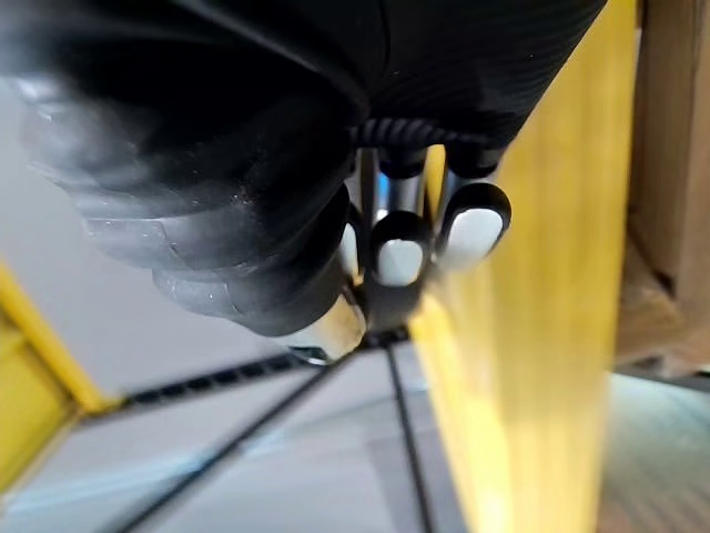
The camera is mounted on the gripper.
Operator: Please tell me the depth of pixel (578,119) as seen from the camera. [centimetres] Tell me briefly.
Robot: In camera coordinates, pixel (578,119) has a depth of 15.5 centimetres.
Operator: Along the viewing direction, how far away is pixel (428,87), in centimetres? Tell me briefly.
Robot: From the viewpoint of this photo, pixel (428,87) is 6.8 centimetres away.
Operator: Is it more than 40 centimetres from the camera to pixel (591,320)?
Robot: No
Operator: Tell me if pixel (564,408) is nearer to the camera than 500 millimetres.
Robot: Yes
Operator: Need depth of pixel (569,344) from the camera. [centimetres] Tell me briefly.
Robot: From the lens, pixel (569,344) is about 20.7 centimetres away.
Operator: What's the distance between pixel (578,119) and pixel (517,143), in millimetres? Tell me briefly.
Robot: Between pixel (578,119) and pixel (517,143), the distance is 30 millimetres.
